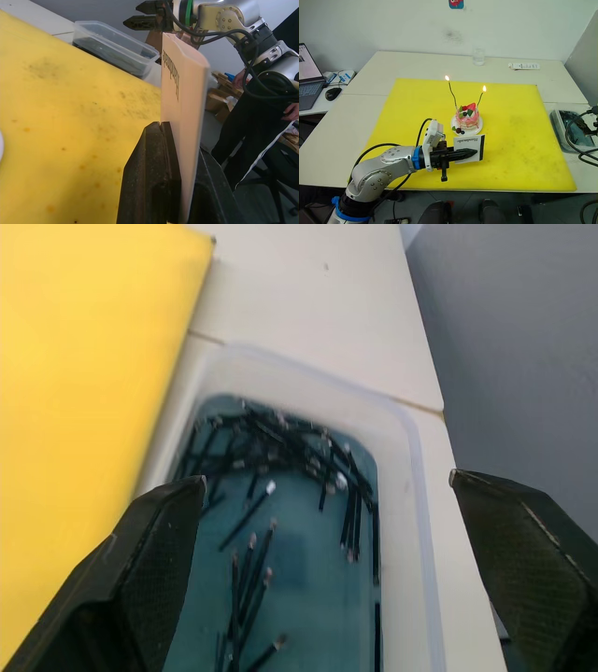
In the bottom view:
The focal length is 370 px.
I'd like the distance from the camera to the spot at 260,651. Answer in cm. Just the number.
18.9
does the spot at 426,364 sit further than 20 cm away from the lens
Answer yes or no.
Yes.
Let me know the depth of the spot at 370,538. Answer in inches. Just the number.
9.9
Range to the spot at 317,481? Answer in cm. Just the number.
25.6
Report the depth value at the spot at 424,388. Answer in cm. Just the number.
36.0
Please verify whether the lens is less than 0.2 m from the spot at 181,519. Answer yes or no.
Yes.
